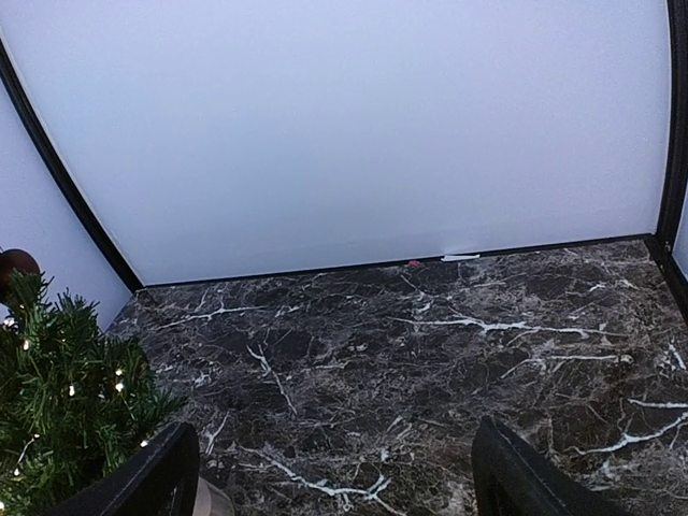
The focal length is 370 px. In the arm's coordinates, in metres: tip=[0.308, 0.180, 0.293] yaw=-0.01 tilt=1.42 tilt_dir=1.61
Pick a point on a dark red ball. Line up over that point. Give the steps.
Dark red ball: pixel (15, 258)
Spot straight below the gripper: below the picture
Gap right in the picture ≈ -0.250 m
Gap up in the picture ≈ 0.131 m
Picture right, in the arm's axes = (cos(yaw), sin(yaw)) = (cos(-0.01), sin(-0.01)) = (1.000, -0.010)
Picture up, in the arm's axes = (-sin(yaw), cos(yaw)) = (0.010, 1.000)
Move = gap right × picture right + gap up × picture up = -0.250 × (1.000, -0.010) + 0.131 × (0.010, 1.000) = (-0.249, 0.134) m
Target = tip + move = (0.308, 0.180) + (-0.249, 0.134) = (0.059, 0.314) m
Length of the move = √((-0.249)² + 0.134²) = 0.283 m
Already lined up (within 0.02 m)? 0.283 ≥ 0.02, so no
